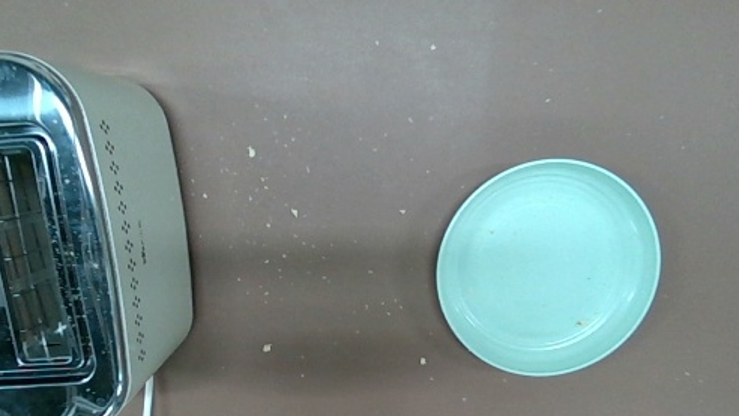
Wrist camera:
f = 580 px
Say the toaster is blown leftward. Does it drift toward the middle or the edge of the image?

the edge

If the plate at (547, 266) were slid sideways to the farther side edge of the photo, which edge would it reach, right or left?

left

